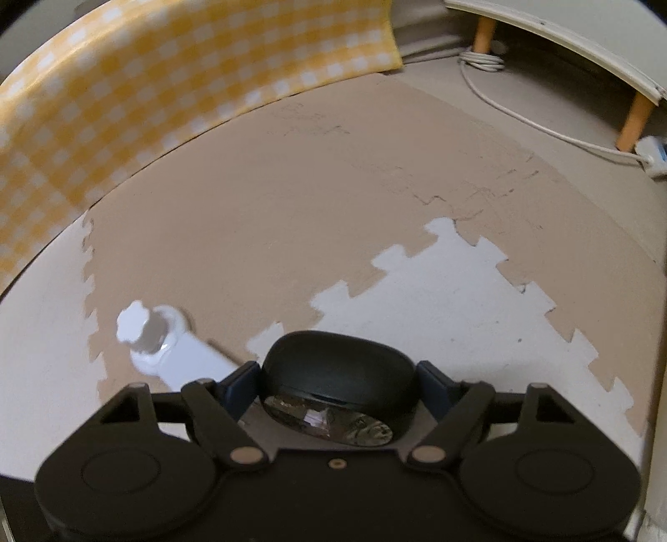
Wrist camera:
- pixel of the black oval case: (340, 367)
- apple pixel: not in the image
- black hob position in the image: not in this picture
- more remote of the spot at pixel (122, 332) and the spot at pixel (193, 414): the spot at pixel (122, 332)
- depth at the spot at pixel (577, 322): 0.16 m
